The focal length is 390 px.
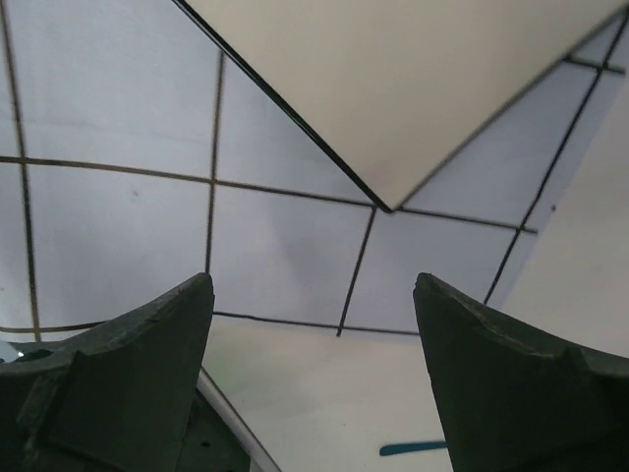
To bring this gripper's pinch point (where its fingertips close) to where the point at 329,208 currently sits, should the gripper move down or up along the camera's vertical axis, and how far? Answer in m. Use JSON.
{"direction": "up", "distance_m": 0.031}

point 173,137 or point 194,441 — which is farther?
point 194,441

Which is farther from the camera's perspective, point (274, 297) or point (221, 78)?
point (274, 297)

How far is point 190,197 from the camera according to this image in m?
0.192

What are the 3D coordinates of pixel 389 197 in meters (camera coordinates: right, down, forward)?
(0.037, -0.020, 0.198)

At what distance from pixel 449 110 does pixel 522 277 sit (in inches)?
4.56

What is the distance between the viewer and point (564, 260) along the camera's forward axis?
0.225 metres

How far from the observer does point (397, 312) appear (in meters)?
0.237

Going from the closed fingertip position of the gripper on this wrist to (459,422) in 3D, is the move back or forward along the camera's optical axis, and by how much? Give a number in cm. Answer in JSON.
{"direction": "back", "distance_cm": 4.6}

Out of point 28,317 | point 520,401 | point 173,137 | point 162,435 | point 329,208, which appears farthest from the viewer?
point 28,317

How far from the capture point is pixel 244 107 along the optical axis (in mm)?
172

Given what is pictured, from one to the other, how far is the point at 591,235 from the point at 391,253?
0.377ft

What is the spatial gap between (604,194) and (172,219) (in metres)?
0.230

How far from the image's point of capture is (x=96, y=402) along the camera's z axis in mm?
70

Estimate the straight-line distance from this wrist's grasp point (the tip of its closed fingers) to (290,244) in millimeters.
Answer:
62

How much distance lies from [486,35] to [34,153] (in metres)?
0.210

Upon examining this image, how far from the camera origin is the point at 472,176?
0.195m

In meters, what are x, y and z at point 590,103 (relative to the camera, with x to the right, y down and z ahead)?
(0.129, -0.062, 0.179)

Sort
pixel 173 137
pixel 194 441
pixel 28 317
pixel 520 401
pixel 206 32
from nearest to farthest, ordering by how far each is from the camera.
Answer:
pixel 520 401, pixel 206 32, pixel 173 137, pixel 28 317, pixel 194 441

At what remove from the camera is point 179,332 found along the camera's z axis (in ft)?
0.363

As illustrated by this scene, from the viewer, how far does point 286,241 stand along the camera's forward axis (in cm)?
20.8

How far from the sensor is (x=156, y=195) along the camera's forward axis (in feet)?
0.626

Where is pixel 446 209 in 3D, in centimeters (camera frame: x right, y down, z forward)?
(6.9, -1.4, 20.4)

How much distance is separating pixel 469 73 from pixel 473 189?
0.058m

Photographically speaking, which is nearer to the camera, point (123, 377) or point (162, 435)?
point (123, 377)

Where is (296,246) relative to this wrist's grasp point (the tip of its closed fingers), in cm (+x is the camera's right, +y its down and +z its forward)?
(-1.0, -1.1, 6.0)

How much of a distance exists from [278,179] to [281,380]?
146 millimetres
